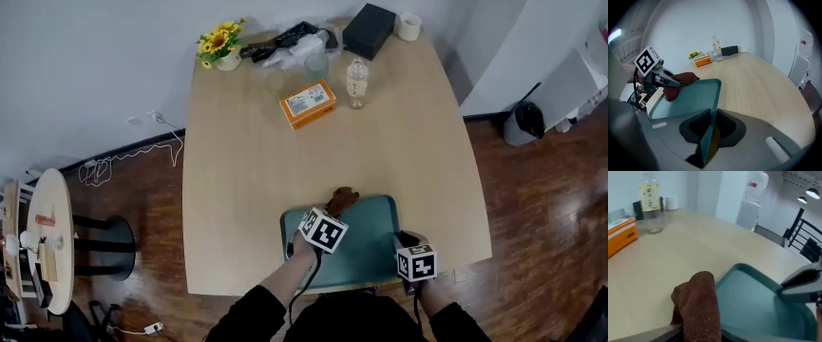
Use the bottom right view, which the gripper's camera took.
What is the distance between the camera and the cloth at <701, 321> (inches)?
2.7
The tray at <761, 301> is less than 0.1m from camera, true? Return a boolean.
False
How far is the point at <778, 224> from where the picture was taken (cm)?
361.3
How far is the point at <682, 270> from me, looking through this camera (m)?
0.192
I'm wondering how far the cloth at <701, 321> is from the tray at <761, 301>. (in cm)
14.5
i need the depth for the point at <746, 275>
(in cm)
21.9
